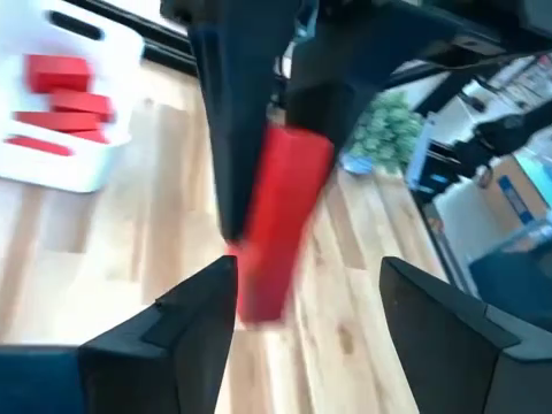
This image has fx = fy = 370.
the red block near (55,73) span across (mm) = 37
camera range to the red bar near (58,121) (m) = 0.386
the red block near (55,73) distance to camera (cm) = 40.2
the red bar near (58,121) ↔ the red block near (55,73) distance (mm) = 60
